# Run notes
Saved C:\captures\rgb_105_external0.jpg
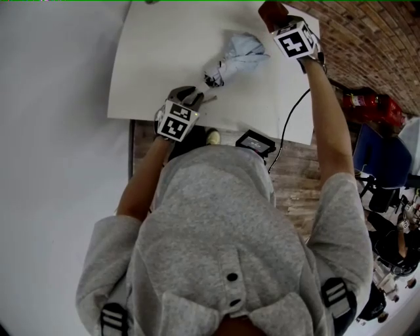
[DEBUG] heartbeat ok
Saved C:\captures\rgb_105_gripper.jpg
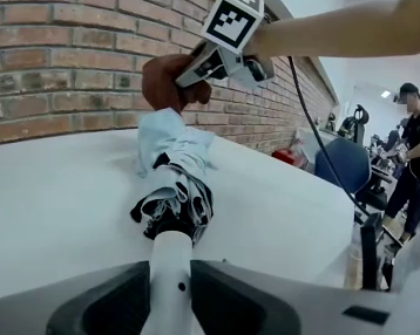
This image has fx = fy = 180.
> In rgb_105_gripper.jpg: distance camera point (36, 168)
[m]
0.217m
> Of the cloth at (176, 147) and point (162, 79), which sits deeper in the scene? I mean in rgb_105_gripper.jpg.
point (162, 79)
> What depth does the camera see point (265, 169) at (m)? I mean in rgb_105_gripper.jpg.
0.428m
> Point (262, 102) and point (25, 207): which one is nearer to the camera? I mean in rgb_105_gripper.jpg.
point (25, 207)
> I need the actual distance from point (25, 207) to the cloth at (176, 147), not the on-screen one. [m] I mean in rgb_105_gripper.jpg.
0.209m
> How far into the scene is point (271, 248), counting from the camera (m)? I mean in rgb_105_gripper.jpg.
0.194m
